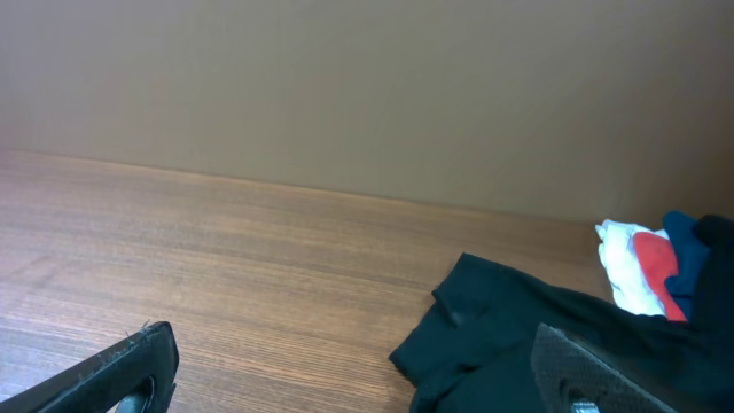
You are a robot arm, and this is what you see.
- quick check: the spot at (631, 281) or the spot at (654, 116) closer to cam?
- the spot at (631, 281)
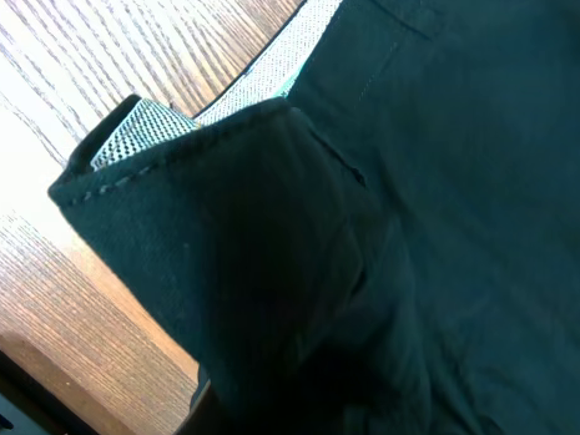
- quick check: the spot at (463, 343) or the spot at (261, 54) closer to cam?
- the spot at (261, 54)
